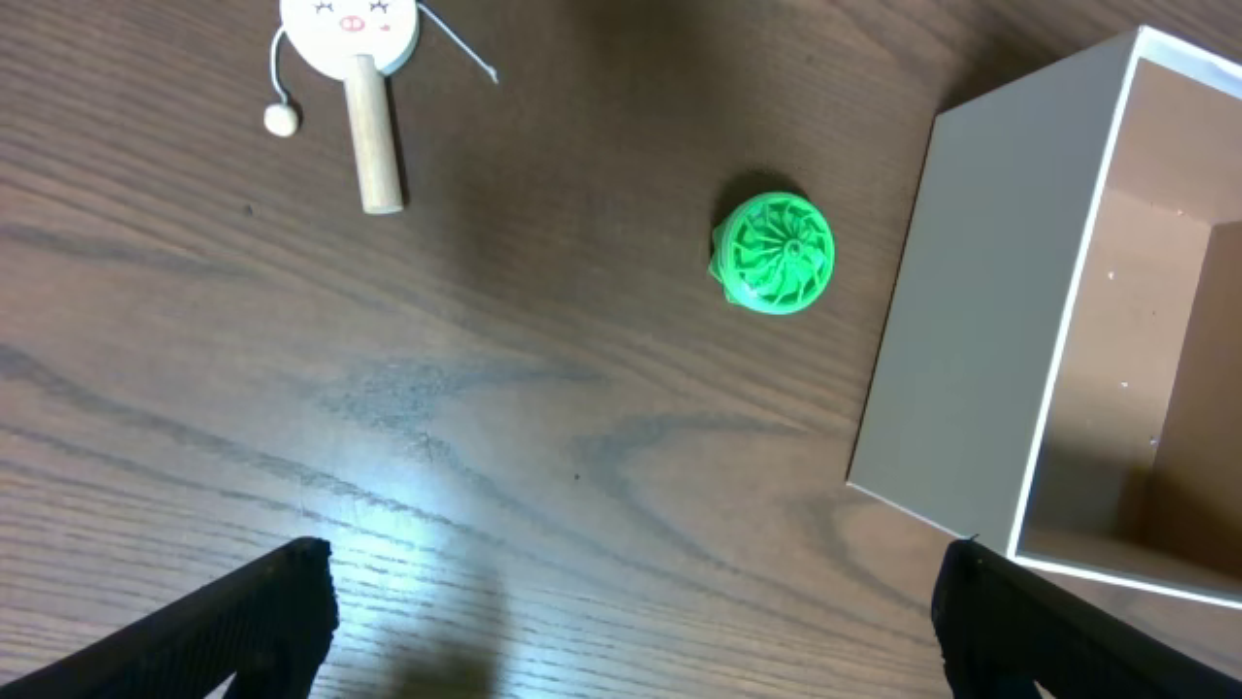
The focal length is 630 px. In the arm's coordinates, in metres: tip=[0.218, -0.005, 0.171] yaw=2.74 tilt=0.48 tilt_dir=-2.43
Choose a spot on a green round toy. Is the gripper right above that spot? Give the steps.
Green round toy: at (773, 255)
Spot straight below the gripper: (528, 415)
Error right in the picture ≈ 0.098 m
Error up in the picture ≈ 0.070 m
Picture right, in the arm's axes = (cos(yaw), sin(yaw)) = (cos(2.74), sin(2.74)) = (-0.920, 0.391)
Picture up, in the arm's axes = (-sin(yaw), cos(yaw)) = (-0.391, -0.920)
Move = error right × picture right + error up × picture up = 0.098 × (-0.920, 0.391) + 0.070 × (-0.391, -0.920) = (-0.118, -0.026) m
Target = tip + move = (0.218, -0.005) + (-0.118, -0.026) = (0.100, -0.031) m
Length of the move = √((-0.118)² + (-0.026)²) = 0.121 m
Lined up (within 0.02 m)? 0.121 ≥ 0.02, so no
